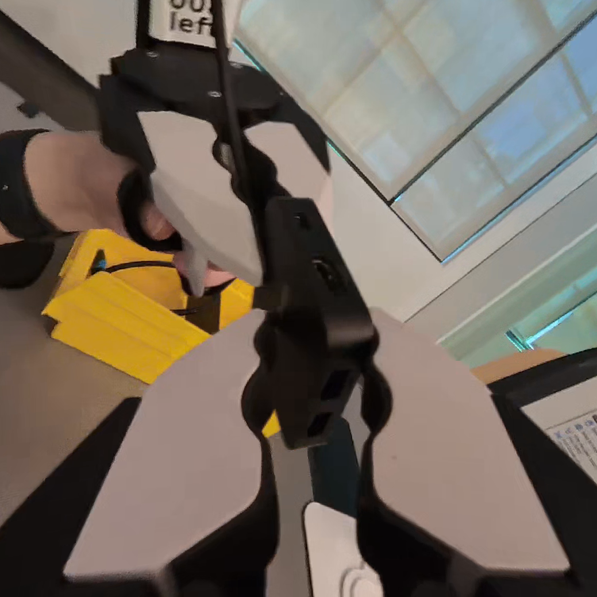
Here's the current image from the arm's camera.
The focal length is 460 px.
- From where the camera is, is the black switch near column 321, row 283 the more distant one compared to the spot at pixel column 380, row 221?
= No.
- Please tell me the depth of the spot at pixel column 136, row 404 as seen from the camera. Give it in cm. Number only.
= 9.3
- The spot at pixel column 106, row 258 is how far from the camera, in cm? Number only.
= 57.6
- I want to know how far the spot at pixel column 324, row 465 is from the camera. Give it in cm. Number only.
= 62.0
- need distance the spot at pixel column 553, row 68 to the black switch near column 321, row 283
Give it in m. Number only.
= 3.570
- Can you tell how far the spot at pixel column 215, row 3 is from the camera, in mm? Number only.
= 201
